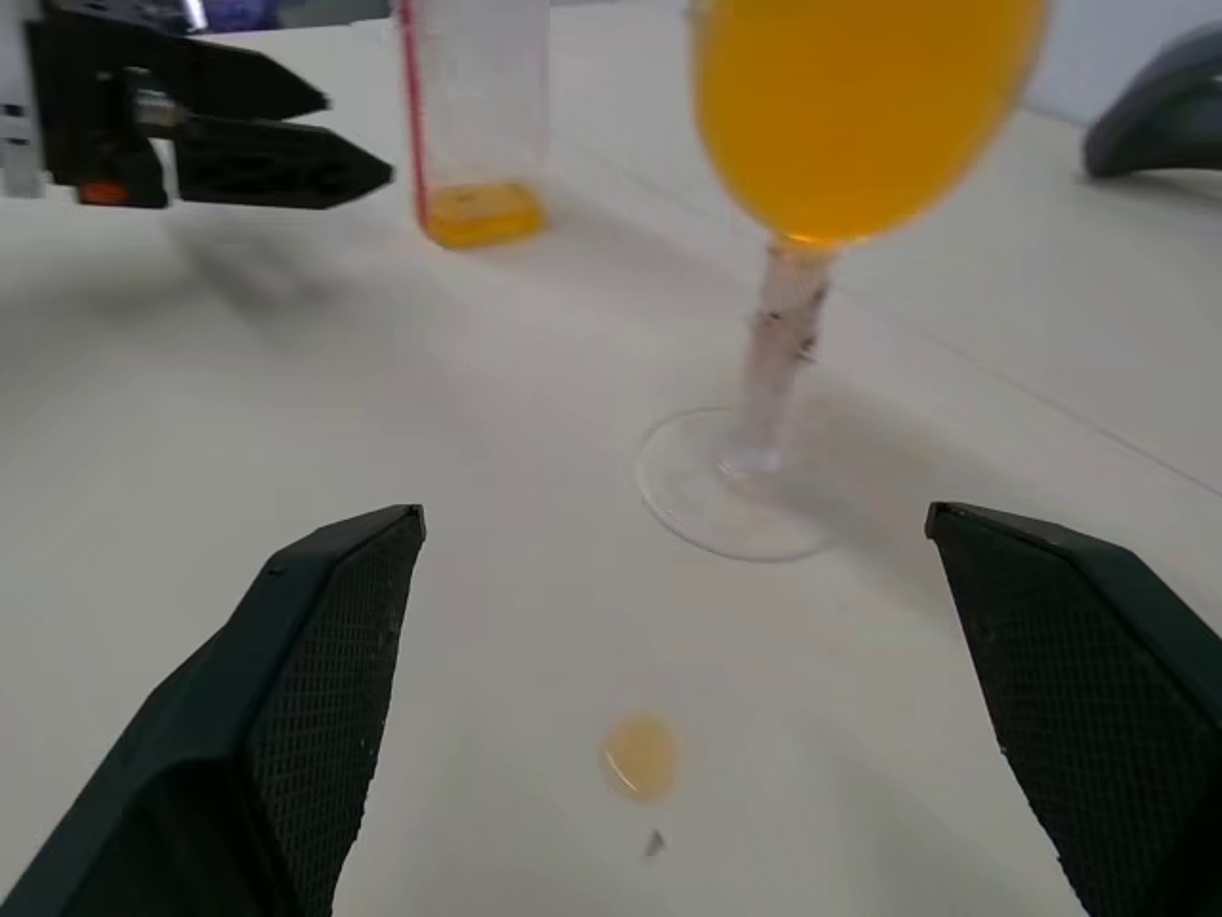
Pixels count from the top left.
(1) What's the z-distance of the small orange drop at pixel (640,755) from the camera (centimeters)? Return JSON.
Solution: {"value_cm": 17.5}
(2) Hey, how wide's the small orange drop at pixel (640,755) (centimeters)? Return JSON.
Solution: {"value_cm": 1.7}
